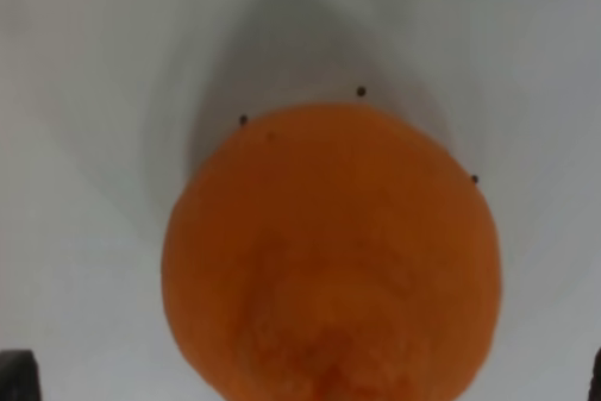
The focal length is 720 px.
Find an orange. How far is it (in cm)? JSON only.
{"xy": [332, 273], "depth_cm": 14.4}
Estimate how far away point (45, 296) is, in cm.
21.3
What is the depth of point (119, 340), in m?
0.22
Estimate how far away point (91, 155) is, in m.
0.20
